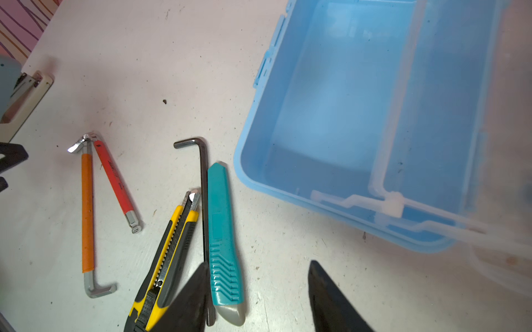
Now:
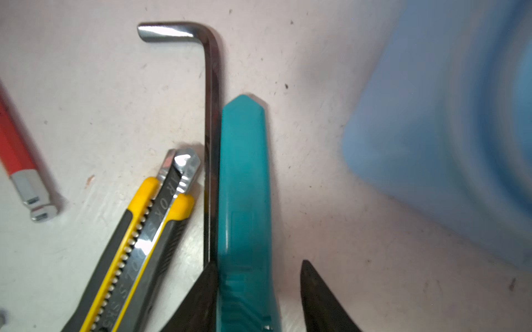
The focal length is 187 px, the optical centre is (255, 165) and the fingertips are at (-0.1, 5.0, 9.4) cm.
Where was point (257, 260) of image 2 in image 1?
[225, 235]
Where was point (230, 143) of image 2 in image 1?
[211, 183]
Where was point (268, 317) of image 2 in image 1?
[232, 264]
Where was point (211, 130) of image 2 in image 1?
[203, 180]
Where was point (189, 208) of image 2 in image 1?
[196, 216]
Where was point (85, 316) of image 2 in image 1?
[152, 275]
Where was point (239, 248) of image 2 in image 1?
[216, 230]
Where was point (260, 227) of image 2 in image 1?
[225, 219]
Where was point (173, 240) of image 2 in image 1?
[190, 232]
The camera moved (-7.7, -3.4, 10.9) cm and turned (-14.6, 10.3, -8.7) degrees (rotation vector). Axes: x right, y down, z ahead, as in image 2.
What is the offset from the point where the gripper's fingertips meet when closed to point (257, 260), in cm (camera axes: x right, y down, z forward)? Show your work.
In image 1: (225, 235)
Lens distortion: small
With the camera's turn undone = (225, 235) rotated by (14.6, -10.3, 8.7) degrees = (185, 179)
Parallax in y = 179 − 260 = -81 px
Pixels from centre = 179 − 165 = 14 px
Depth = (focal length × move down − pixels from centre × move ahead) ÷ parallax = (187 × (-3.4) − 14 × 10.9) ÷ (-81) = (-635.8 − 152.6) ÷ (-81) = -788.4 ÷ (-81) = 9.7 cm
Right of the camera ≈ 0.1 cm
Down from the camera ≈ 4.7 cm
From the fingertips = (right, down, depth) − fingertips = (0.1, 4.7, 9.7) − (-0.1, 5.0, 9.4) = (0.2, -0.3, 0.3) cm
Would closing now pinch that exact spot? yes
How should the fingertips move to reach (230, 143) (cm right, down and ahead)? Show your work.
In image 1: (211, 183)
Lens distortion: small
With the camera's turn undone = (211, 183) rotated by (14.6, -10.3, 8.7) degrees = (174, 125)
Parallax in x = 174 − 230 = -56 px
Pixels from centre = 174 − 255 = -81 px
Depth = (focal length × move right − pixels from centre × move ahead) ÷ parallax = (187 × (-7.7) − (-81) × 10.9) ÷ (-56) = (-1439.9 − (-882.9)) ÷ (-56) = -557 ÷ (-56) = 9.9 cm
Right of the camera = (x − centre x) × depth ÷ focal length = (230 − 255) × 9.9 ÷ 187 = -1.3 cm
Down from the camera = (y − centre y) × depth ÷ focal length = (143 − 165) × 9.9 ÷ 187 = -1.2 cm
From the fingertips = (right, down, depth) − fingertips = (-1.3, -1.2, 9.9) − (-0.1, 5.0, 9.4) = (-1.2, -6.2, 0.5) cm
Would closing now pinch that exact spot? no
